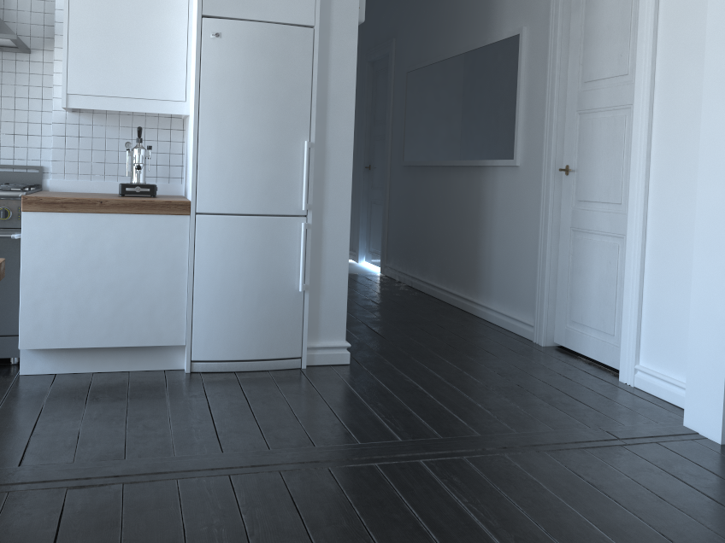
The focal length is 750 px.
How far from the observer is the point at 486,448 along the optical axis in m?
2.99

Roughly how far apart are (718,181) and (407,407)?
166 centimetres

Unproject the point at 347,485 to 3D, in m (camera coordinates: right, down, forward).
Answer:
(-0.05, 0.72, 2.61)

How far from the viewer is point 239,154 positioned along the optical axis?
12.5ft

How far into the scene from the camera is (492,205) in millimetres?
5543

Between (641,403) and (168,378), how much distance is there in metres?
2.31

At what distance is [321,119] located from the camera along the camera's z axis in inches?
157

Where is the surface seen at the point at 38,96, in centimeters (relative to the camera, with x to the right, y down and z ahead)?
(-187, -101, 428)

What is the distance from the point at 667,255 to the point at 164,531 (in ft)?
8.79

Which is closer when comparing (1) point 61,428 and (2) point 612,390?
(1) point 61,428

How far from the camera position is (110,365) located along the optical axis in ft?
12.7

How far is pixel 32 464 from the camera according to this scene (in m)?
2.68

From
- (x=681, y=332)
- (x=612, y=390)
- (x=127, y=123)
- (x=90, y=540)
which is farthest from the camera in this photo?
(x=127, y=123)

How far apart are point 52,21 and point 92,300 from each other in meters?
1.73

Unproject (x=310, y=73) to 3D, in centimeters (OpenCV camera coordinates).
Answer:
(-27, -103, 387)

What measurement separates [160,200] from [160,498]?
1.72m

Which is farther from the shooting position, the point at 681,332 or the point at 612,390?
the point at 612,390

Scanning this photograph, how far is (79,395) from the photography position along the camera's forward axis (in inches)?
136

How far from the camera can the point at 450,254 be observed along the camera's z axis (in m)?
6.31

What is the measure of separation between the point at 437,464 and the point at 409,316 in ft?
9.42

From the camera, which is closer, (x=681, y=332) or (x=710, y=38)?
(x=710, y=38)

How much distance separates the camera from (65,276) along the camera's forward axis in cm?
367

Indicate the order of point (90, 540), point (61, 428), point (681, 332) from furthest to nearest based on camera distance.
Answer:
point (681, 332)
point (61, 428)
point (90, 540)
